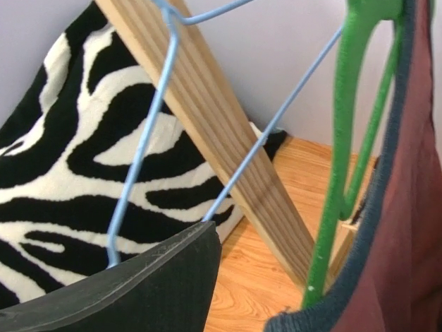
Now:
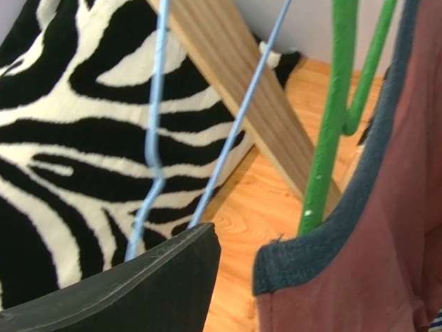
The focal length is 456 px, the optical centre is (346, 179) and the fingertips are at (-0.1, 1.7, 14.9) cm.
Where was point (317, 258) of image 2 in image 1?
[318, 328]
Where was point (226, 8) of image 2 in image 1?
[226, 96]
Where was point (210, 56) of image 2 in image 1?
[211, 141]
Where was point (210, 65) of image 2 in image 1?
[210, 149]
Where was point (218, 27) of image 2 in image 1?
[218, 113]
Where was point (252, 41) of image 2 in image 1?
[246, 123]
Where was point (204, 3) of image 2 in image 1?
[207, 92]
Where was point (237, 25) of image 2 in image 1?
[235, 110]
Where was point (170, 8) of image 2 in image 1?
[174, 93]
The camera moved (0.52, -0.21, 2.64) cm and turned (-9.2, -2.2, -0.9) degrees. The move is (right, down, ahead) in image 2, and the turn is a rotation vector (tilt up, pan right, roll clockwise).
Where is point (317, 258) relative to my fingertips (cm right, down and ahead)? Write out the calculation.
Match in image 1: (318, 328)
Lens distortion: too large to triangulate
Depth by eye ≈ 16.4 cm
Right of the camera = (x − centre x) × depth / focal length = (317 − 346) × 16.4 / 456 = -1.0 cm
Down from the camera = (y − centre y) × depth / focal length = (258 − 179) × 16.4 / 456 = 2.8 cm
From the fingertips = (right, down, depth) − fingertips = (-1.0, 2.8, 16.4) − (-0.1, 1.7, 14.9) = (-0.9, 1.1, 1.5) cm
Between the fingers? no
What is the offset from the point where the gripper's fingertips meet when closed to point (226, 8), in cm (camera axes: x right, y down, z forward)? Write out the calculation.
Match in image 1: (226, 96)
Lens distortion: small
Corrected for the turn = (226, 96) rotated by (9.2, 2.2, 0.9) degrees = (242, 17)
Shift in x = 242 − 226 = 16 px
Pixels from centre = 242 − 346 = -104 px
Depth = (focal length × move right − pixels from centre × move ahead) / shift = (456 × 0.52 − (-104) × 2.64) / 16 = (237.12 − (-274.56)) / 16 = 511.68 / 16 = 32.0 cm
Right of the camera = (x − centre x) × depth / focal length = (226 − 346) × 32.0 / 456 = -8.4 cm
Down from the camera = (y − centre y) × depth / focal length = (8 − 179) × 32.0 / 456 = -12.0 cm
From the fingertips = (right, down, depth) − fingertips = (-8.4, -12.0, 32.0) − (-0.1, 1.7, 14.9) = (-8.3, -13.7, 17.1) cm
Between the fingers? no
